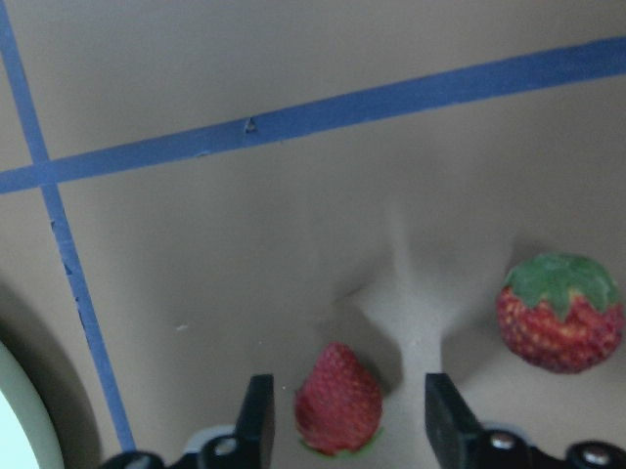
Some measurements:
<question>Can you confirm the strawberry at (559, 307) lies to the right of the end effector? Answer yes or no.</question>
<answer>Yes.</answer>
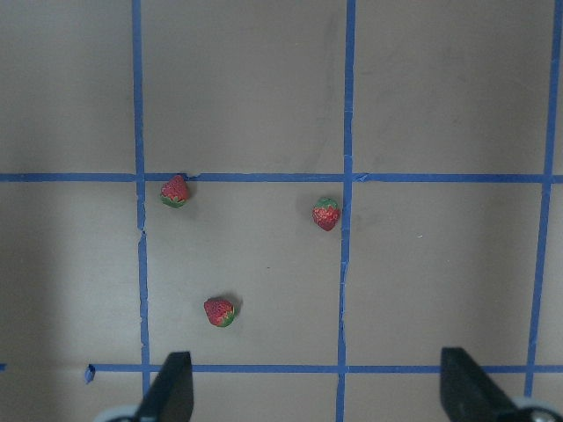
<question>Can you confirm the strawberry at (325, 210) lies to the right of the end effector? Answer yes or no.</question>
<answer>Yes.</answer>
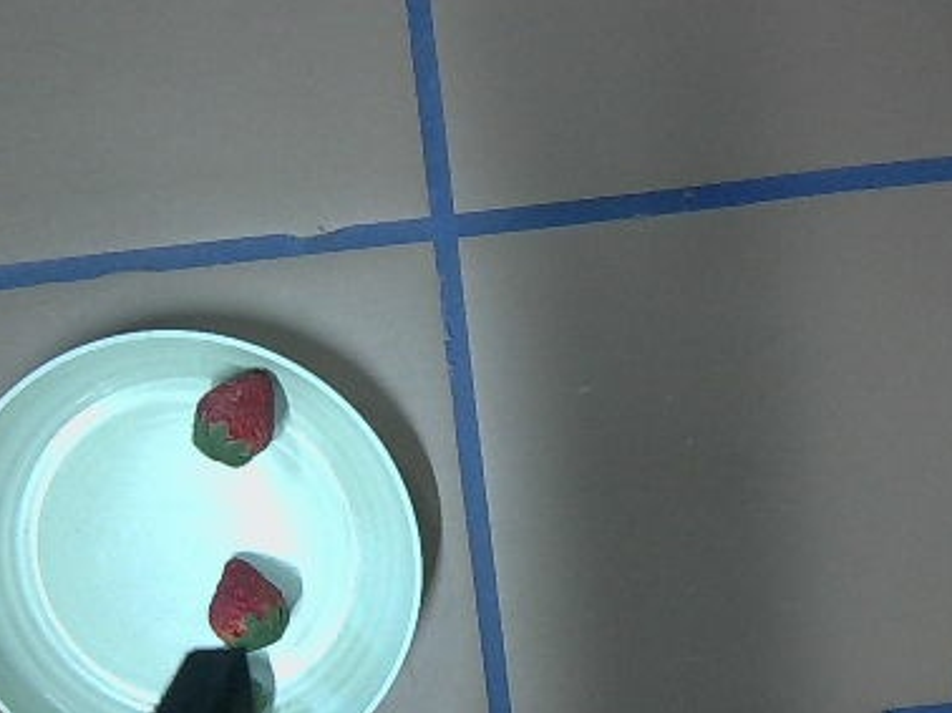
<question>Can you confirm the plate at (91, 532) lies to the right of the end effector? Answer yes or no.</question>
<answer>No.</answer>
